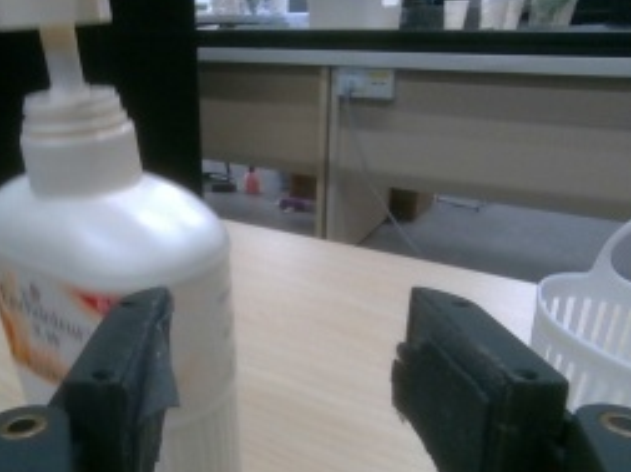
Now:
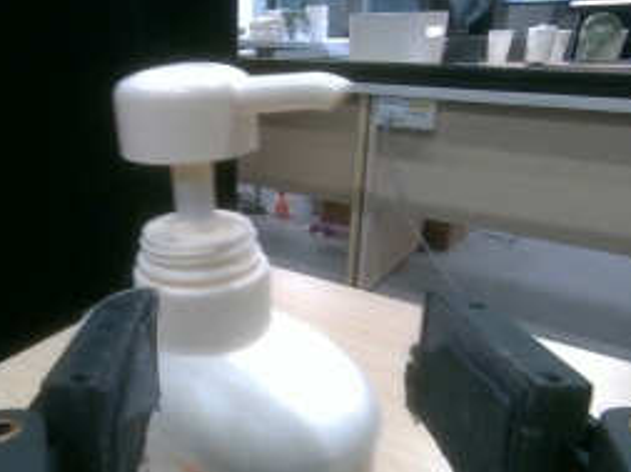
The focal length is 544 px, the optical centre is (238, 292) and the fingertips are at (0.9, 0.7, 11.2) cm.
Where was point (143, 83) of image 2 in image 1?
out of view
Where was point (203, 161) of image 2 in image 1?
[61, 23]
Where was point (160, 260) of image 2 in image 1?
[34, 119]
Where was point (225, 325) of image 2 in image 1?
[93, 172]
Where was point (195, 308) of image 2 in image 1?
[63, 155]
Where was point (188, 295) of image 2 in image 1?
[57, 145]
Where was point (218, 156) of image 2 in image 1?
[71, 18]
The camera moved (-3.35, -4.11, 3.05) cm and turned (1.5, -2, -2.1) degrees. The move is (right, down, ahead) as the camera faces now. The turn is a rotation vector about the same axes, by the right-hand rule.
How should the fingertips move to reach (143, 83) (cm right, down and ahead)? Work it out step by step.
Match in image 1: out of view, so can't triangulate
Depth ≈ 11.3 cm
Right of the camera = (x - centre x) × depth / focal length = (143 - 238) × 11.3 / 544 = -2.0 cm
Down from the camera = (y - centre y) × depth / focal length = (83 - 292) × 11.3 / 544 = -4.3 cm
From the fingertips = (right, down, depth) - fingertips = (-2.0, -4.3, 11.3) - (0.9, 0.7, 11.2) = (-2.9, -5.0, 0.1) cm
Between the fingers? no
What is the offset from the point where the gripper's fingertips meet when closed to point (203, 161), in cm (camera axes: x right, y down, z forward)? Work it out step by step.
Match in image 1: (61, 23)
Lens distortion: small
Without the rotation = (61, 23) rotated by (-1.5, 2, 2.1) degrees = (93, 37)
Disparity in y = 37 - 161 = -124 px
Pixels from centre = 37 - 292 = -255 px
Depth = (focal length × move down - pixels from centre × move ahead) / disparity = (544 × (-4.11) - (-255) × 3.05) / (-124) = (-2235.84 - (-777.75)) / (-124) = -1458.09 / (-124) = 11.8 cm
Right of the camera = (x - centre x) × depth / focal length = (203 - 238) × 11.8 / 544 = -0.8 cm
Down from the camera = (y - centre y) × depth / focal length = (161 - 292) × 11.8 / 544 = -2.8 cm
From the fingertips = (right, down, depth) - fingertips = (-0.8, -2.8, 11.8) - (0.9, 0.7, 11.2) = (-1.7, -3.5, 0.6) cm
Between the fingers? no
